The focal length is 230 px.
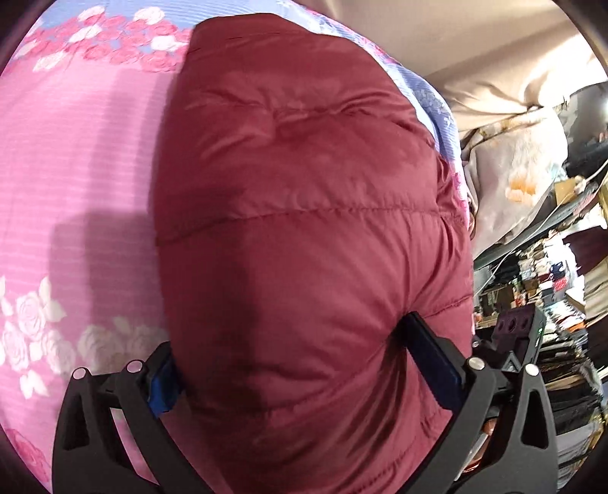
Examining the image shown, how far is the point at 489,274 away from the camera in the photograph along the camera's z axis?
319.4 cm

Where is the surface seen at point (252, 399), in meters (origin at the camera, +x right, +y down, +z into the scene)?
(-0.017, 0.053, 0.067)

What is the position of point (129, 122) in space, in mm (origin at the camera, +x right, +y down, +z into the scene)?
(-117, -83, 109)

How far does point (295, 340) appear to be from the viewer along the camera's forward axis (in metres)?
0.072

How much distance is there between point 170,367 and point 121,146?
131 millimetres

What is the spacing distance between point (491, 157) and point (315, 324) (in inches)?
27.31

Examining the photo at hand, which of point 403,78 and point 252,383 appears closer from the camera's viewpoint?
point 252,383

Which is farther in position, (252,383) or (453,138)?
(453,138)

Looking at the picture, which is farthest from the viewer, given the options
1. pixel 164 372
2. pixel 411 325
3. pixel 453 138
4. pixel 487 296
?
pixel 487 296

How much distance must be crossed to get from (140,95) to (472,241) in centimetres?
71.2

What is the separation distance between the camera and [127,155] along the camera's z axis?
10.6cm

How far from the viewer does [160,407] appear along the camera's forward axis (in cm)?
5.5

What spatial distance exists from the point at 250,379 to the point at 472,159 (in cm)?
71.9

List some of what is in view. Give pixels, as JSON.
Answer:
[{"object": "maroon quilted jacket", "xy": [304, 236]}]

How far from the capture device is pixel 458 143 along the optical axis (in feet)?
1.425

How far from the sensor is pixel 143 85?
0.117 m

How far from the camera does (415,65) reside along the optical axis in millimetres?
425

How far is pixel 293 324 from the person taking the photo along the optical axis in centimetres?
7.2
